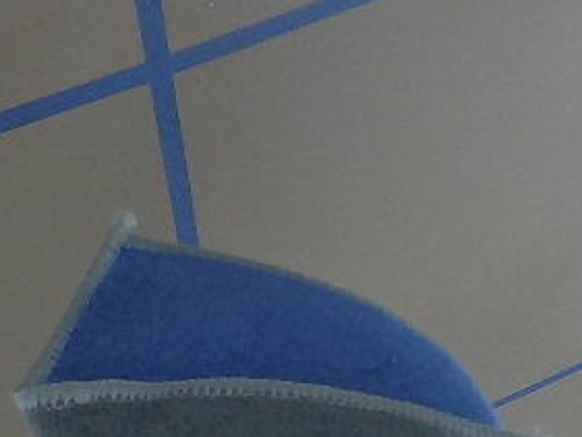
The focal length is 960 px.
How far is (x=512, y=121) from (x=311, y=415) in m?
0.358

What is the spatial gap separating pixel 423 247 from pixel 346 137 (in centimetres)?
11.7

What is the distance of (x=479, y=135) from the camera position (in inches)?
19.92

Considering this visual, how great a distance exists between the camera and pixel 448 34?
1.464 feet

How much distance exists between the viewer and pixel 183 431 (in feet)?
0.596

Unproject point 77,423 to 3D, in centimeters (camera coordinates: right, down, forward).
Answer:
(-4.0, 3.8, 17.8)

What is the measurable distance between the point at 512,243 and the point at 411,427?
423 millimetres

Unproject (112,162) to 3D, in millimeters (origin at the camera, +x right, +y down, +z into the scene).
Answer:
(-75, -23, 400)

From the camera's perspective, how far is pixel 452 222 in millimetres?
547

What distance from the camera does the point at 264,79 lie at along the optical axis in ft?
1.344

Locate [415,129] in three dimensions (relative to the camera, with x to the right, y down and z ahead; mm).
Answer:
(61, -44, 479)

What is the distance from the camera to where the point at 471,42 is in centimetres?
45.7

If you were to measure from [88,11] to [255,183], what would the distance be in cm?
13.2

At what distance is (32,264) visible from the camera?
41.4 cm

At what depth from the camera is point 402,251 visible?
0.543 meters

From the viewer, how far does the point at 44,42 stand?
1.135 ft

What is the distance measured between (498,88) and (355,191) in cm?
8.7

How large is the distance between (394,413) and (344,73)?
0.267 metres
